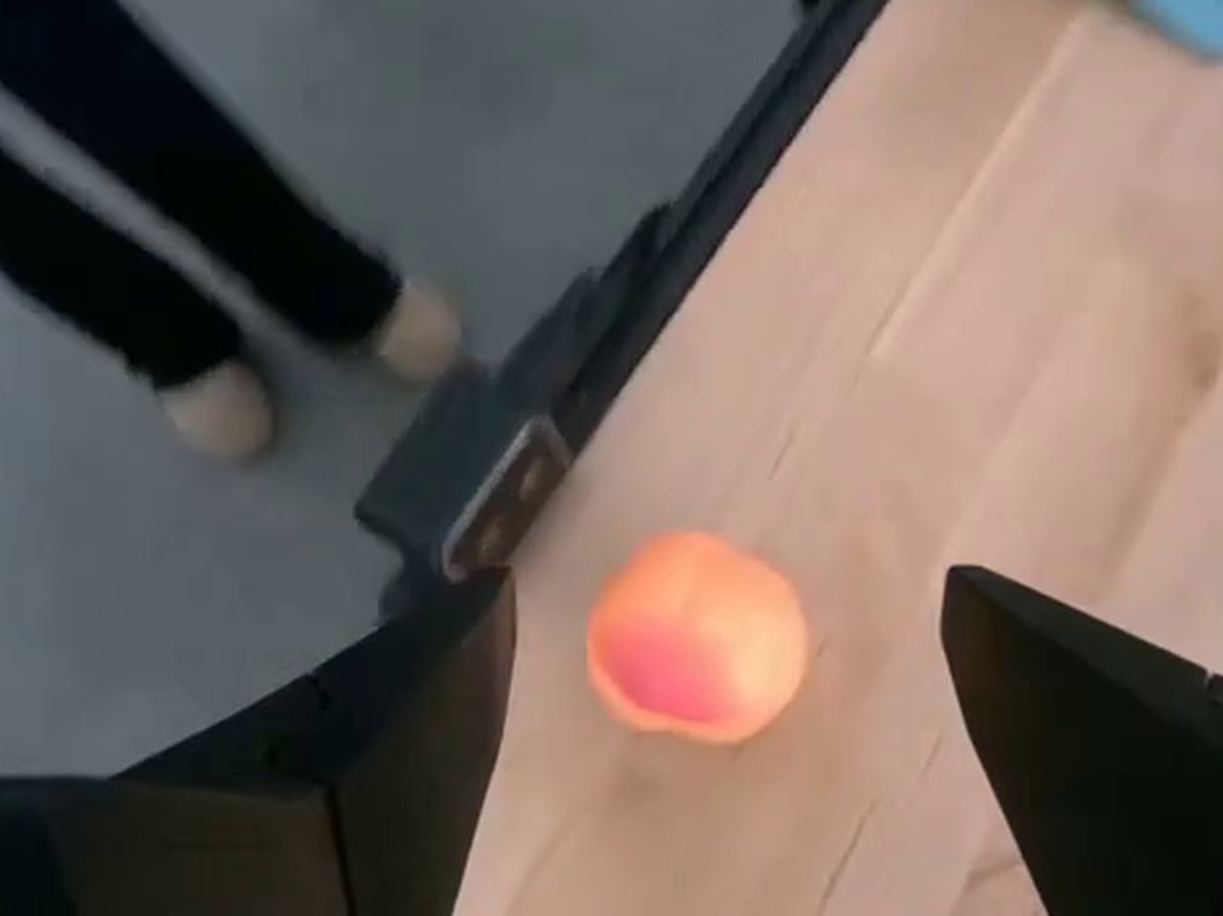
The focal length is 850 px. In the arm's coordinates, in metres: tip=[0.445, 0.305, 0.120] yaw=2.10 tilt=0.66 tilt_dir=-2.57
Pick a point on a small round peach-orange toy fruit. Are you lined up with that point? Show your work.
Small round peach-orange toy fruit: at (697, 622)
Where the gripper would land if it went straight down: (719, 650)
Error right in the picture ≈ -0.005 m
Error up in the picture ≈ 0.006 m
Picture right, in the arm's axes = (cos(yaw), sin(yaw)) = (cos(2.10), sin(2.10)) = (-0.505, 0.863)
Picture up, in the arm's axes = (-sin(yaw), cos(yaw)) = (-0.863, -0.505)
Move = error right × picture right + error up × picture up = -0.005 × (-0.505, 0.863) + 0.006 × (-0.863, -0.505) = (-0.003, -0.007) m
New position = tip + move = (0.445, 0.305) + (-0.003, -0.007) = (0.442, 0.298) m
Distance to move = √((-0.003)² + (-0.007)²) = 0.008 m
Lined up (within 0.02 m)? 0.008 < 0.02, so yes
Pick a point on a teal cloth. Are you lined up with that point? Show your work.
Teal cloth: at (1219, 22)
Where the gripper would land if it went straight down: (719, 650)
Error right in the picture ≈ 0.171 m
Error up in the picture ≈ 0.208 m
Picture right, in the arm's axes = (cos(yaw), sin(yaw)) = (cos(2.10), sin(2.10)) = (-0.505, 0.863)
Picture up, in the arm's axes = (-sin(yaw), cos(yaw)) = (-0.863, -0.505)
Move = error right × picture right + error up × picture up = 0.171 × (-0.505, 0.863) + 0.208 × (-0.863, -0.505) = (-0.266, 0.043) m
New position = tip + move = (0.445, 0.305) + (-0.266, 0.043) = (0.179, 0.348) m
Distance to move = √((-0.266)² + 0.043²) = 0.269 m
Lined up (within 0.02 m)? 0.269 ≥ 0.02, so no
